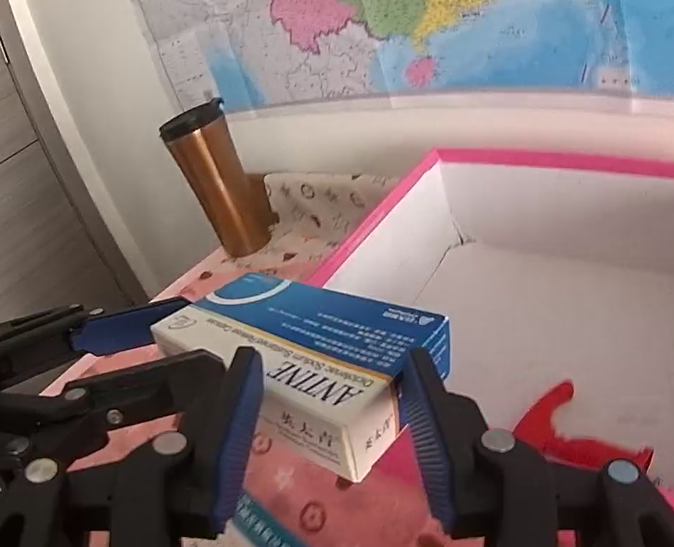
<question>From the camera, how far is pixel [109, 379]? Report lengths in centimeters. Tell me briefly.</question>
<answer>Pixel [109, 379] has a depth from the camera of 11.6 centimeters.</answer>
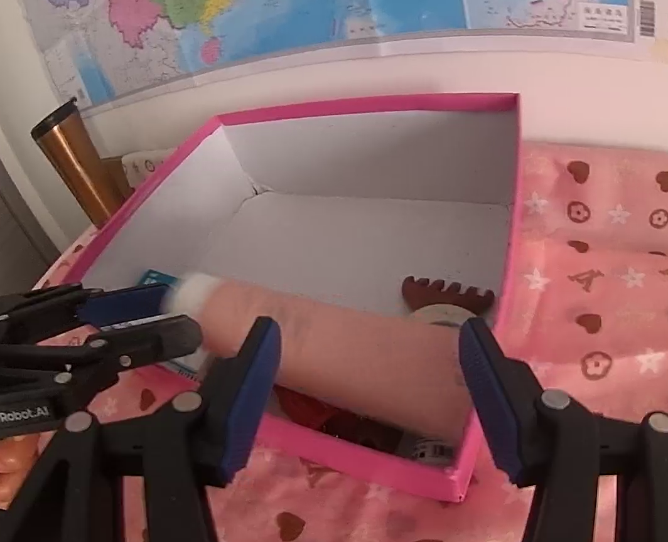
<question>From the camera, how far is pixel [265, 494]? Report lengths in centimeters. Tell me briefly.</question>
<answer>Pixel [265, 494] has a depth from the camera of 20.9 centimeters.</answer>
